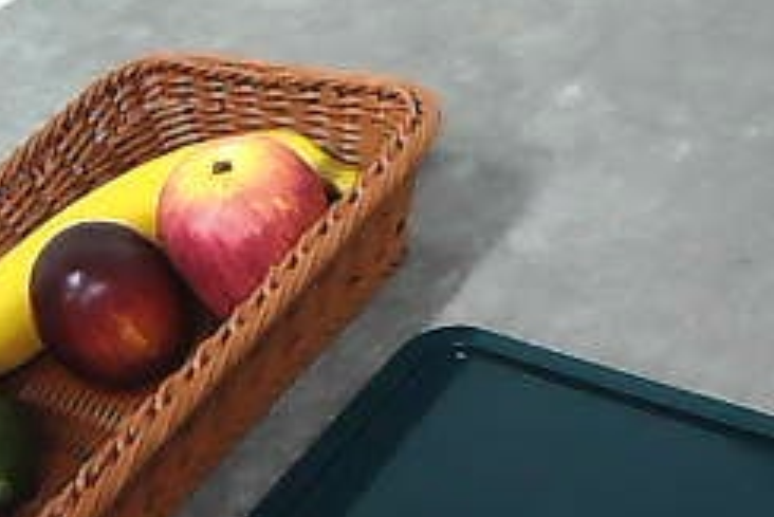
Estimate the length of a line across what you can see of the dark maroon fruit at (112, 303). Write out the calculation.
True size ≈ 5.9 cm
Edge pixels: (46, 351), (167, 264)
Size in pixels = √((167 - 46)² + (351 - 264)²) = 149 px
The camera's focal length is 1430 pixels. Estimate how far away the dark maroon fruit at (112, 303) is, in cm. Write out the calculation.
Distance from the camera = focal length × true size / size in pixels = 1430 × 5.9 / 149 = 56.6 cm
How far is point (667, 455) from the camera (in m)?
0.52
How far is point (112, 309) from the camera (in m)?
0.57
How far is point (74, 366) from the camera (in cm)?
58.2
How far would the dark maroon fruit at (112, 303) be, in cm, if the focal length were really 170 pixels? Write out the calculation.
Distance from the camera = focal length × true size / size in pixels = 170 × 5.9 / 149 = 6.7 cm
